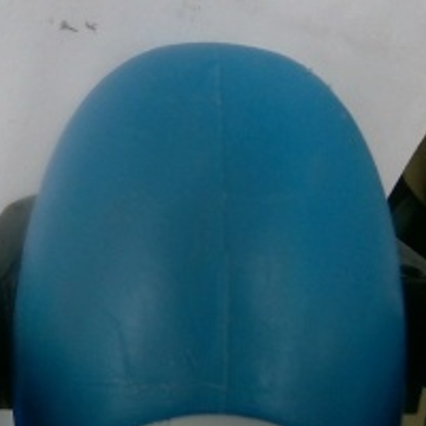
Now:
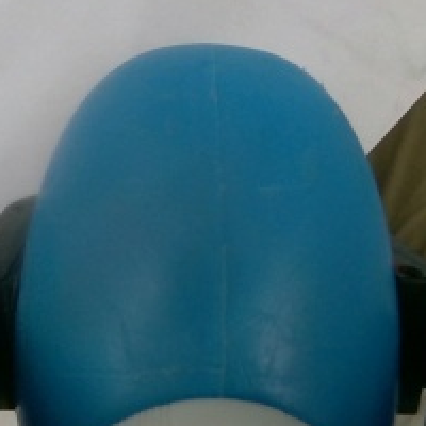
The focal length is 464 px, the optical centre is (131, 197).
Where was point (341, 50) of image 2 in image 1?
[342, 46]
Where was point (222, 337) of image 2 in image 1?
moved
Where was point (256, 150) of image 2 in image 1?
moved
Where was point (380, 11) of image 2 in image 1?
out of view
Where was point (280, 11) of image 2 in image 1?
[251, 20]
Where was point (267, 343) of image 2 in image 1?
moved
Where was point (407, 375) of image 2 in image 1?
on the gripper
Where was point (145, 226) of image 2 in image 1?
moved
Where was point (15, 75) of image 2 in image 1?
out of view
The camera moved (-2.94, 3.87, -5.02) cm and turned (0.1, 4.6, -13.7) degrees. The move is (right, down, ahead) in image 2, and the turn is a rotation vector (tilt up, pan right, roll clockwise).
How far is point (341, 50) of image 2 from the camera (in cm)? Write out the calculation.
Match in image 1: (342, 46)
Lens distortion: small
Without the rotation = (342, 46) rotated by (-0.1, -4.6, 13.7) degrees = (327, 100)
Disparity in y = 100 - 50 = 50 px
Pixels from centre = 100 - 197 = -97 px
Depth = (focal length * move down - pixels from centre * move ahead) / disparity = (464 * 3.87 - (-97) * (-5.02)) / 50 = (1795.68 - 486.94) / 50 = 1308.74 / 50 = 26.2 cm
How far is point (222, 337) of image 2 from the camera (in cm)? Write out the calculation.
Match in image 1: it moved, so can't triangulate
Depth ≈ 6.2 cm
